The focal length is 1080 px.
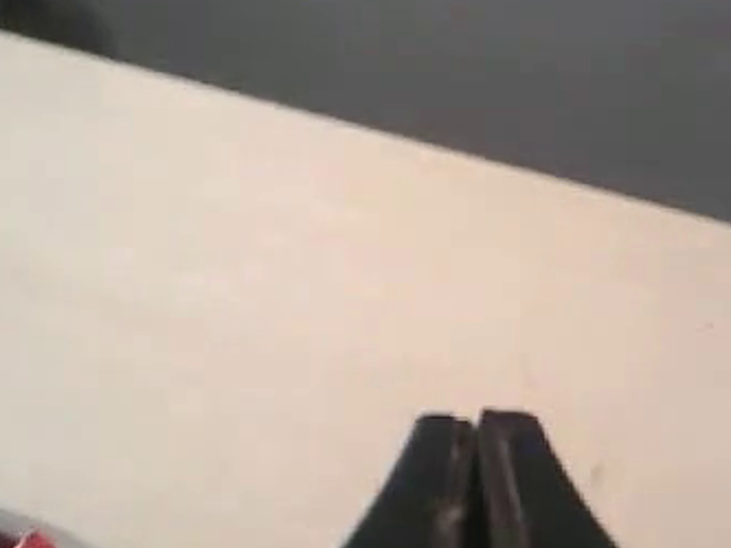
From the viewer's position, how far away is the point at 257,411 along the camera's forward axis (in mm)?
469

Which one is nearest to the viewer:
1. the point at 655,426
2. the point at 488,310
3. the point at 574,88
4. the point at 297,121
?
the point at 655,426

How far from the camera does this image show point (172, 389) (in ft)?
1.56

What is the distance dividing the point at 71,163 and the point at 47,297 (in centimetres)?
9.2

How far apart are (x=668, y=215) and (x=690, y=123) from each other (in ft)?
0.90

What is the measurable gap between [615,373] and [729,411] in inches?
2.08

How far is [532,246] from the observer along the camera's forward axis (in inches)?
21.37

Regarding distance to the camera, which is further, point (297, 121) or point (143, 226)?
point (297, 121)

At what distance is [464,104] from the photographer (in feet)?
2.93

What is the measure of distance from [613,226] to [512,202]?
0.06 m

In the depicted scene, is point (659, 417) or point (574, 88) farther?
point (574, 88)

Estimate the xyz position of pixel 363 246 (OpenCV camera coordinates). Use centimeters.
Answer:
(-0.1, -1.4, 53.9)

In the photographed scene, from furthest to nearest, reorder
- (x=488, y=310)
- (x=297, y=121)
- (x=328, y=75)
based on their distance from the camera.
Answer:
(x=328, y=75), (x=297, y=121), (x=488, y=310)

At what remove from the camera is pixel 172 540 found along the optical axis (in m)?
0.43

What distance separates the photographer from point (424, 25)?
0.85 m

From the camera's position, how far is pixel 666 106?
0.81m

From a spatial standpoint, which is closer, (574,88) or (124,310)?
(124,310)

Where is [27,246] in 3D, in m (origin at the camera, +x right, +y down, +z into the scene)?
(-0.158, -0.014, 0.532)

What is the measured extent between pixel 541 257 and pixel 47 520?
252 mm

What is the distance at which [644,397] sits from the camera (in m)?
0.48

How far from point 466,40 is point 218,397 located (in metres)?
0.46

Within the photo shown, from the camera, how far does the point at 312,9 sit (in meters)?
0.89

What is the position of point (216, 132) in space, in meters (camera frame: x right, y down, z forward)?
(-0.081, -0.077, 0.596)
